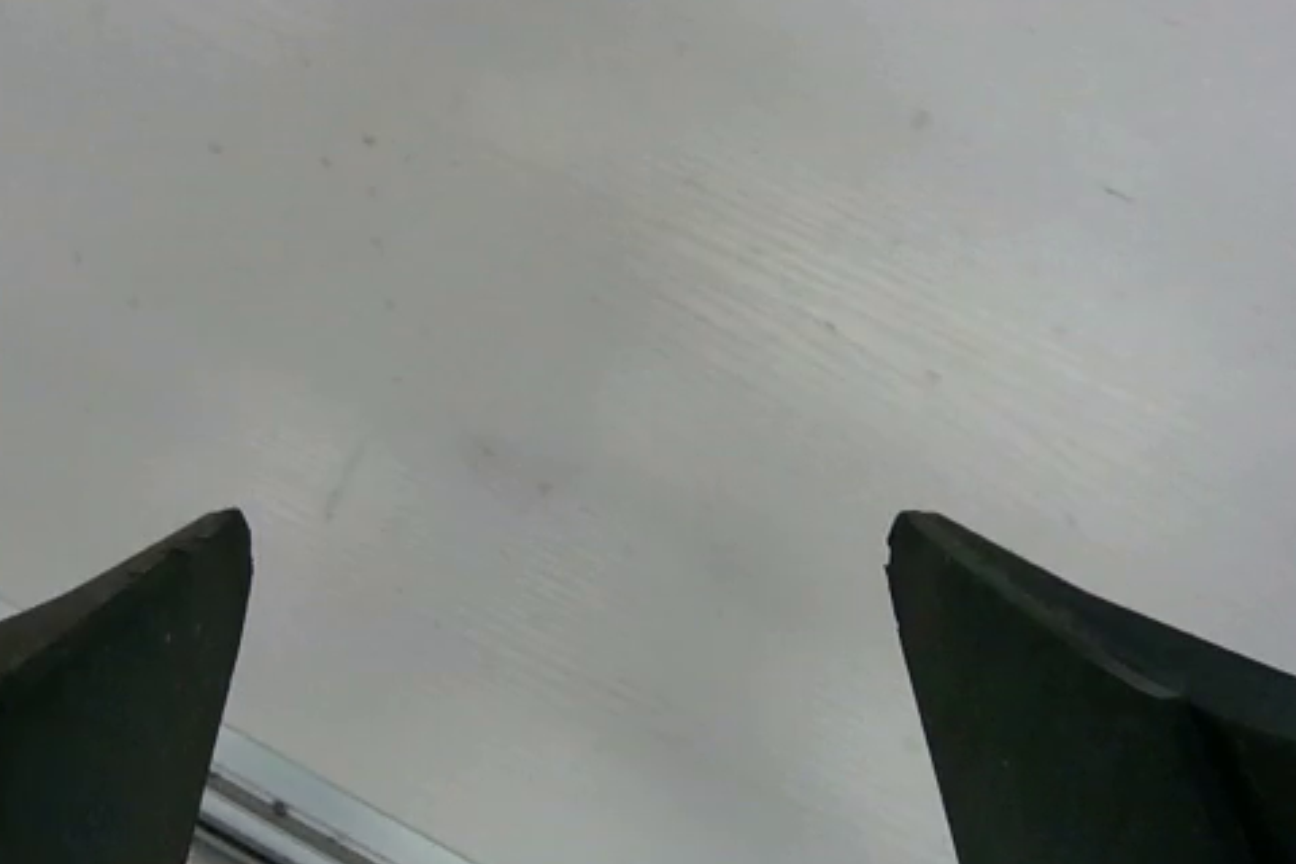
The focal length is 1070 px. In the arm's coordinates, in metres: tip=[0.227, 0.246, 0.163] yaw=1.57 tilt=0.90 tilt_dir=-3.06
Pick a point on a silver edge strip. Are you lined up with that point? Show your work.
Silver edge strip: pixel (284, 822)
Going straight down, the gripper lands at: (628, 482)
Error right in the image ≈ -0.109 m
Error up in the image ≈ -0.107 m
Image right, in the arm's axes = (cos(yaw), sin(yaw)) = (cos(1.57), sin(1.57)) = (0.001, 1.000)
Image up, in the arm's axes = (-sin(yaw), cos(yaw)) = (-1.000, 0.001)
Move = error right * image right + error up * image up = -0.109 * (0.001, 1.000) + (-0.107) * (-1.000, 0.001) = (0.107, -0.109) m
New position = tip + move = (0.227, 0.246) + (0.107, -0.109) = (0.334, 0.137) m
Length of the move = sqrt(0.107^2 + (-0.109)^2) = 0.153 m
Lined up (within 0.02 m)? 0.153 >= 0.02, so no
